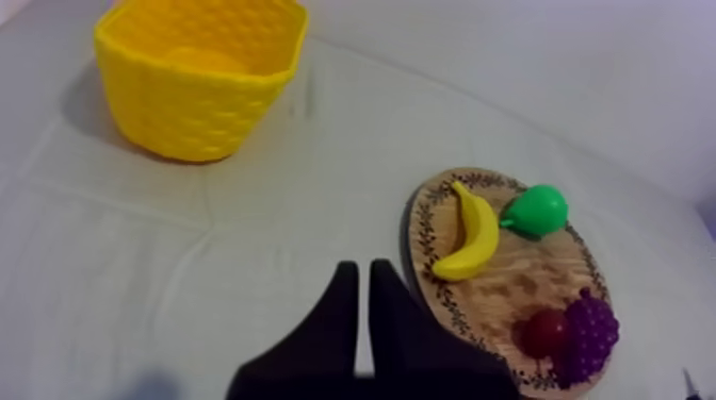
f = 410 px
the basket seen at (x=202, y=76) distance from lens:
12.2 inches
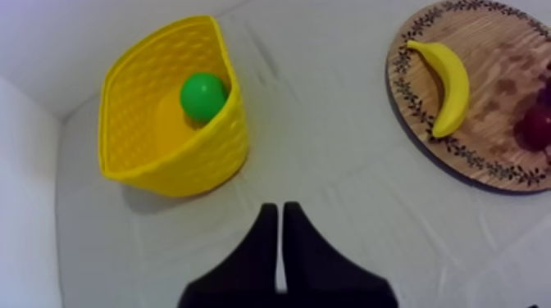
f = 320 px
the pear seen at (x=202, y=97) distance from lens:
15.9 inches
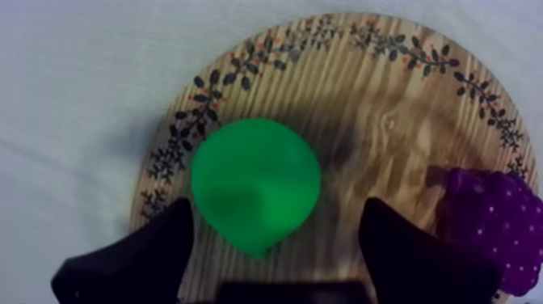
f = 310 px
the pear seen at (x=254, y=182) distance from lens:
5.9 inches
